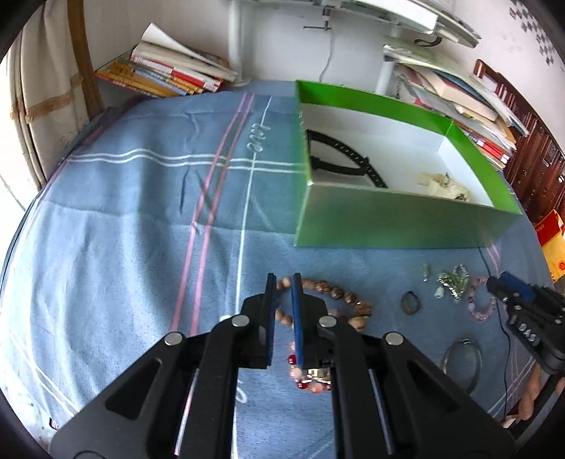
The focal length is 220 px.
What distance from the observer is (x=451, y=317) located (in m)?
0.146

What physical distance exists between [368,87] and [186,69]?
45.0 centimetres

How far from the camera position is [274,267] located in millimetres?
170

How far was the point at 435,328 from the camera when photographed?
0.142 m

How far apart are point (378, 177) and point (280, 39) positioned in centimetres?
43.2

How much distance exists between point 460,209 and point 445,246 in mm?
68

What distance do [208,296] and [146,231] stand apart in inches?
3.54

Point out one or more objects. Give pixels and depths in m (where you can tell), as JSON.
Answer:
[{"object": "wooden bead bracelet", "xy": [336, 293]}, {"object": "black strap", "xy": [339, 154]}, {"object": "cloth", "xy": [124, 211], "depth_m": 0.188}, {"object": "red-and-pink bead bracelet", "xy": [307, 381]}, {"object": "metal bangle", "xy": [460, 363]}, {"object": "green box", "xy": [389, 218], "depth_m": 0.146}]

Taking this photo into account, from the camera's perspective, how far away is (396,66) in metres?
0.338

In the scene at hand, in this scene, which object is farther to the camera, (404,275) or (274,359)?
(404,275)

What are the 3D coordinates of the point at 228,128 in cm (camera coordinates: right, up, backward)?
(-7.8, 13.8, -28.5)

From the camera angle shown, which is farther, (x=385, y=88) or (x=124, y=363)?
(x=385, y=88)

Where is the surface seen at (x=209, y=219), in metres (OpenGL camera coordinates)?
(-0.067, 0.005, -0.193)

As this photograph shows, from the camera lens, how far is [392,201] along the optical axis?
130mm

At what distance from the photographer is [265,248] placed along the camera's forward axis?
0.180 m

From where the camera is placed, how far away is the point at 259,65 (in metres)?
0.437

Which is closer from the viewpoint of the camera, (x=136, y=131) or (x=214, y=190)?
(x=214, y=190)

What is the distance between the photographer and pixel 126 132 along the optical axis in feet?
0.926
